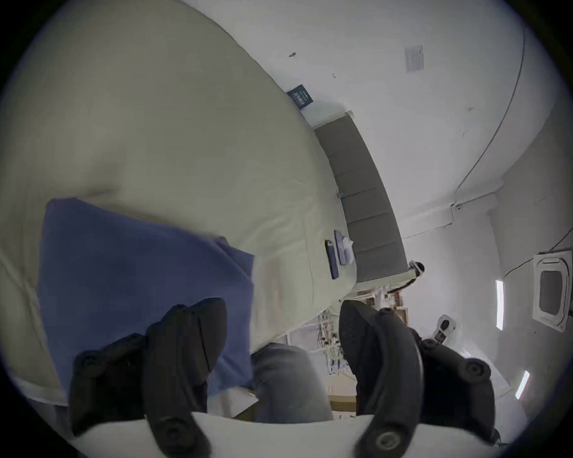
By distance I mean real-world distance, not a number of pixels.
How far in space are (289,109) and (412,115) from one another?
48.21 inches

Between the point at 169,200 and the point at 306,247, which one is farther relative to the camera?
the point at 306,247

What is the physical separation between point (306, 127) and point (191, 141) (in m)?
0.95

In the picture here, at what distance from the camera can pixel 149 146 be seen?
0.16 m

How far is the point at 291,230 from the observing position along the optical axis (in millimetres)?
435

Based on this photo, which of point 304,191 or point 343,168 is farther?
point 343,168

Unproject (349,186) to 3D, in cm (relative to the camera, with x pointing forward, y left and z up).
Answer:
(97.1, -36.8, 24.7)

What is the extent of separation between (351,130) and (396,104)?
56.1 cm

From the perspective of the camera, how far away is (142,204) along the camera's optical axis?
0.487 ft

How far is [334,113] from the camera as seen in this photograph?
3.720 feet

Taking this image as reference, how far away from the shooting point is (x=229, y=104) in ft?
1.11

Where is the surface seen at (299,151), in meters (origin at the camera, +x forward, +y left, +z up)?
(0.671, -0.053, 0.313)

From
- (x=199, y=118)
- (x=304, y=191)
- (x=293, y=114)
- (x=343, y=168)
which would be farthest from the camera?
(x=343, y=168)

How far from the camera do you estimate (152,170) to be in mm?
164

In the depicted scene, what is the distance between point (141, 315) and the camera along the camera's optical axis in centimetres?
10.8

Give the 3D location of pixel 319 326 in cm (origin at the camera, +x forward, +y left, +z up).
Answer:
(147.2, -31.0, -91.8)

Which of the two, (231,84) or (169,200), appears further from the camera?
(231,84)

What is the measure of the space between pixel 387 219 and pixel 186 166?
3.042 ft

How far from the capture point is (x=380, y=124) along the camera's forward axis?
1.25 meters

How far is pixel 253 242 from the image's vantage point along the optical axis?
11.88 inches

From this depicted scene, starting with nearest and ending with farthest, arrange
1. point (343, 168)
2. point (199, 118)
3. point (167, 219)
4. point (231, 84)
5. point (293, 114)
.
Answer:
point (167, 219)
point (199, 118)
point (231, 84)
point (293, 114)
point (343, 168)

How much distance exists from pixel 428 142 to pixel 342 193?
153.9cm

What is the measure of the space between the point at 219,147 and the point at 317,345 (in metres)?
1.67
